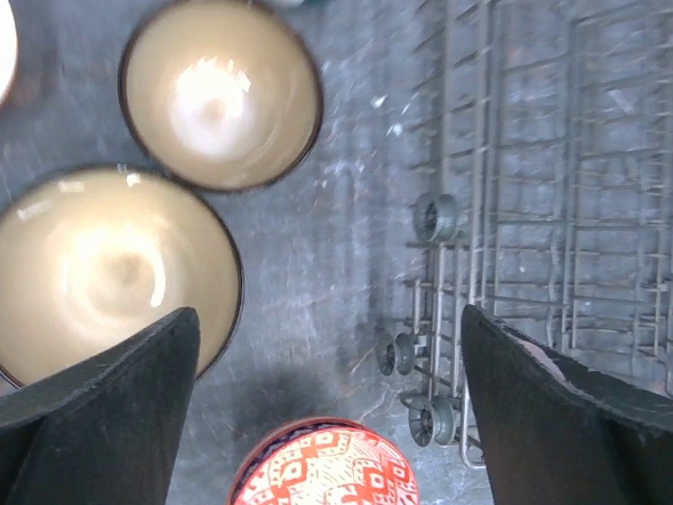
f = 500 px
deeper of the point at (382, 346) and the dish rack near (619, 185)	The dish rack near (619, 185).
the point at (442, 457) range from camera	393 mm.
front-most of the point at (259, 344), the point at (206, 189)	The point at (206, 189).
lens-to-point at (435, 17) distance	381 mm.
